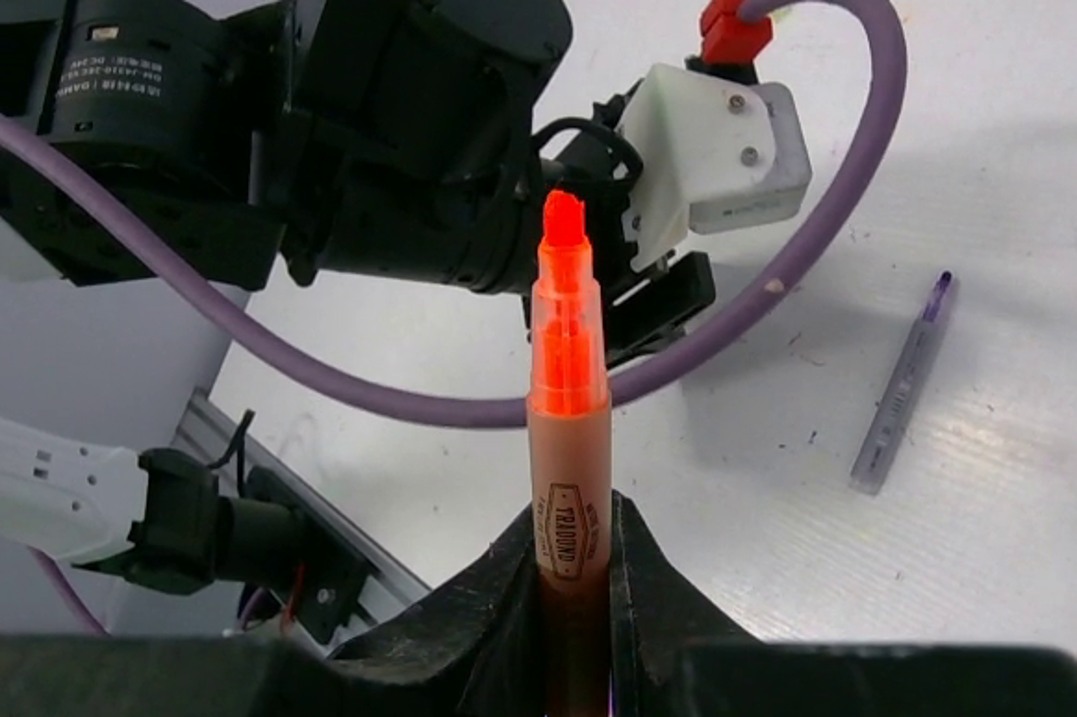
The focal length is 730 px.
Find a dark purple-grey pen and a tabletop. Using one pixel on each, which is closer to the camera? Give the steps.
Dark purple-grey pen: pixel (903, 382), depth ≈ 31.9 cm
Tabletop: pixel (1038, 540), depth ≈ 28.0 cm
Depths: 28.0 < 31.9
Answer: tabletop
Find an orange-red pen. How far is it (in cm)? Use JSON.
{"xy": [560, 352], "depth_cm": 8.7}
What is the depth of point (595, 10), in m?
0.523
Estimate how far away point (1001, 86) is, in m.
0.331
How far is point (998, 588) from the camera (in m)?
0.285
